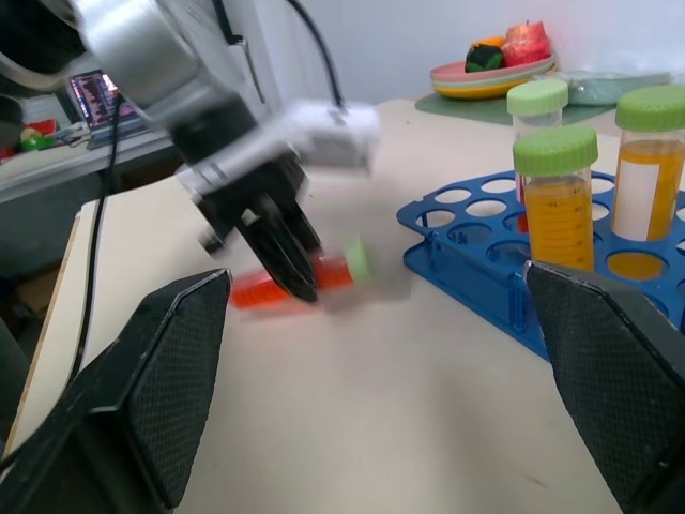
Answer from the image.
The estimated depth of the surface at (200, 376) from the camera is 7.8 centimetres.
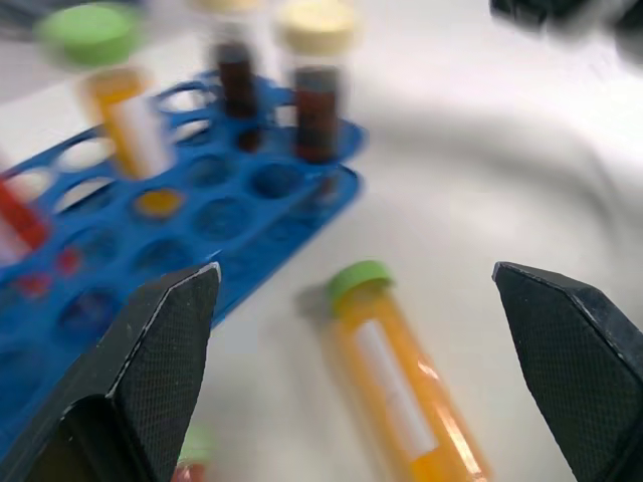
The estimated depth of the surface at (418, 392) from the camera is 16.4 centimetres.
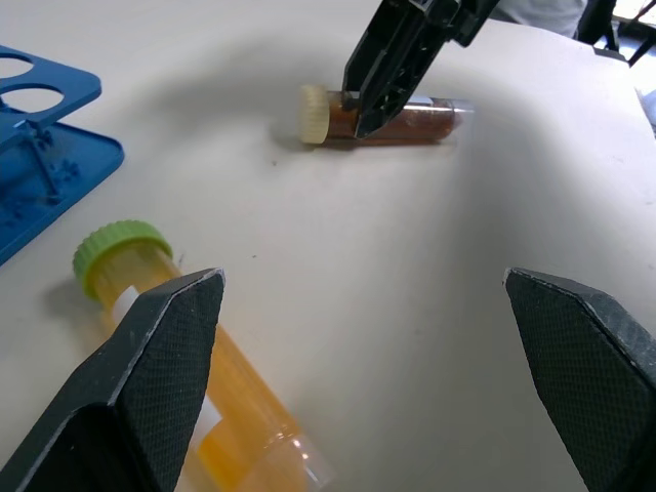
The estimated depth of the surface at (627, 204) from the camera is 25.1 centimetres.
